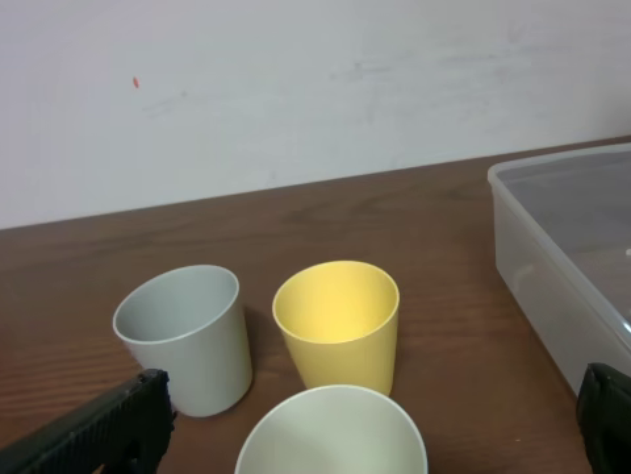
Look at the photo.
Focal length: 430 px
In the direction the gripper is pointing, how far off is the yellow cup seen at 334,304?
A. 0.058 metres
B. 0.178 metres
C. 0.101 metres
B. 0.178 metres
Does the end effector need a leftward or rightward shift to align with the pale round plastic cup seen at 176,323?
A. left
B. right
A. left
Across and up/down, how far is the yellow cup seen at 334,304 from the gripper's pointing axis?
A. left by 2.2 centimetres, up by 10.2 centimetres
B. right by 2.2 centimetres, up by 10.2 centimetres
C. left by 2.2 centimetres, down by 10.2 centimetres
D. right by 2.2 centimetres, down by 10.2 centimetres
C. left by 2.2 centimetres, down by 10.2 centimetres
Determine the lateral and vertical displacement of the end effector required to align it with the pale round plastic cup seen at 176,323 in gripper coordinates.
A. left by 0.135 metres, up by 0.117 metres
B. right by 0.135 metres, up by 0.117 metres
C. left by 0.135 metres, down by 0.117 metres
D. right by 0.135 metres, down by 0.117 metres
C. left by 0.135 metres, down by 0.117 metres
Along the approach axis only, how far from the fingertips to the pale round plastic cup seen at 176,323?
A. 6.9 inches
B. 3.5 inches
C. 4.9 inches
A. 6.9 inches
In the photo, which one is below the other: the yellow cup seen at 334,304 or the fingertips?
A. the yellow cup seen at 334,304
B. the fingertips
B. the fingertips
